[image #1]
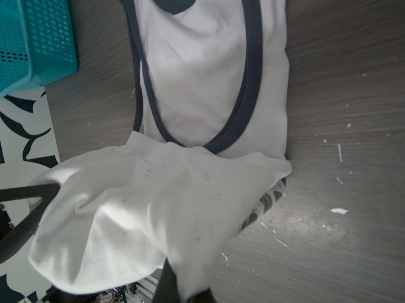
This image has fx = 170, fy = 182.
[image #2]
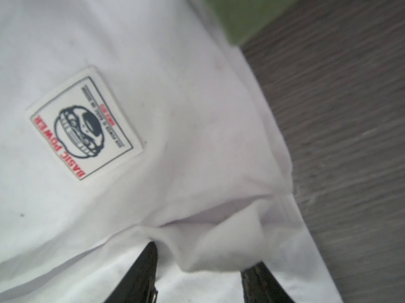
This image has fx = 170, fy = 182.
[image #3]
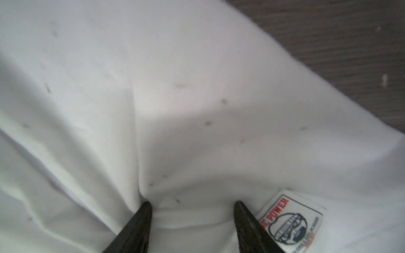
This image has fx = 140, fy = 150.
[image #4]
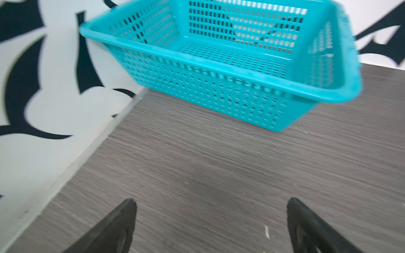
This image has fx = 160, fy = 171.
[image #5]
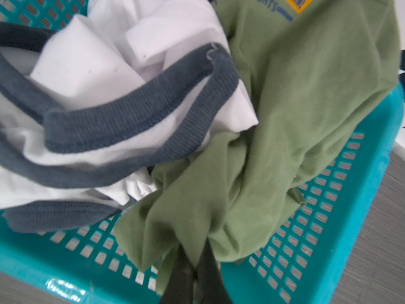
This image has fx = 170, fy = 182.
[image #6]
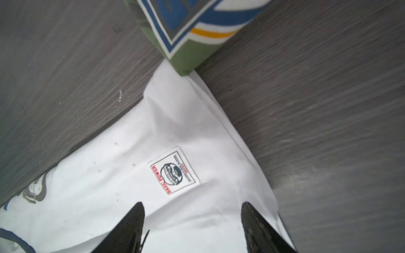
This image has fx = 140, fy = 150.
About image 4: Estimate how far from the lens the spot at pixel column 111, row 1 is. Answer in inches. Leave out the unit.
10.3

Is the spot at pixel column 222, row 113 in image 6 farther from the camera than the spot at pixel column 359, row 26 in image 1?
No.

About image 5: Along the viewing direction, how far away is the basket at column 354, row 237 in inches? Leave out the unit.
6.4

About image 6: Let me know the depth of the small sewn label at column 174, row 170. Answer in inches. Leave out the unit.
5.5

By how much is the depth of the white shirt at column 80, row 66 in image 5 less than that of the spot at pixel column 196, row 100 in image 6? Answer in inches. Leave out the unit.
1.9

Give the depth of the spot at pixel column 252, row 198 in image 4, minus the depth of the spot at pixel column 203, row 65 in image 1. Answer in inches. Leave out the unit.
-1.6

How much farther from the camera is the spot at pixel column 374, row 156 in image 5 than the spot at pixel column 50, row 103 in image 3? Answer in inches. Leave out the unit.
3.8

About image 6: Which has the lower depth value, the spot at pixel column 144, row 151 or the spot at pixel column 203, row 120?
spot at pixel column 203, row 120

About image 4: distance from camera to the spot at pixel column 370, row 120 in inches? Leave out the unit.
9.7

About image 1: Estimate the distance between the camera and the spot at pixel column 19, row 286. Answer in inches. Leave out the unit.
19.6

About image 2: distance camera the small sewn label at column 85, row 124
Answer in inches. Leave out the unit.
3.1

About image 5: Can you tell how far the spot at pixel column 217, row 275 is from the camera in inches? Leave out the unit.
2.7

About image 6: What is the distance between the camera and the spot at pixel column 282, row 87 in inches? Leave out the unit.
4.0

